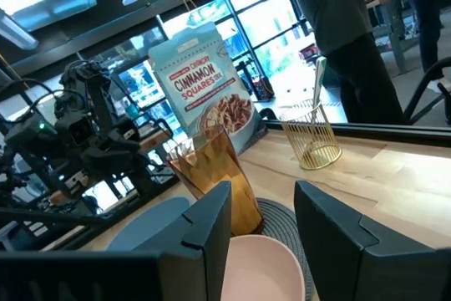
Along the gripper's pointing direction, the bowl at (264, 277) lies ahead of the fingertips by 6 inches.
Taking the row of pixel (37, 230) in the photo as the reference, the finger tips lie above it.
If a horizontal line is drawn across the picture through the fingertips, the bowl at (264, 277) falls below it.
